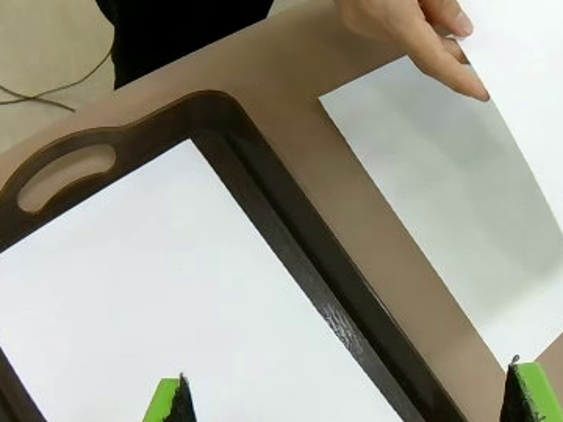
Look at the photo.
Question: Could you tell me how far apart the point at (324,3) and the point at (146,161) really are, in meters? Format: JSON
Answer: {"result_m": 0.236}

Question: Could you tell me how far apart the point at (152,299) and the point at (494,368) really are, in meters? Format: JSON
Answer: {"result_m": 0.283}

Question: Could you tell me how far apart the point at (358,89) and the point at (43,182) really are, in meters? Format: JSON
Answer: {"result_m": 0.281}

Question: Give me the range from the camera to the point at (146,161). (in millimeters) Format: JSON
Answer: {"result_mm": 431}

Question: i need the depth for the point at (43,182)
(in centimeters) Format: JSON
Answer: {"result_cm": 41.1}

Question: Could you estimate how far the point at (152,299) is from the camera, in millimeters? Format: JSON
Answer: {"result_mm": 401}

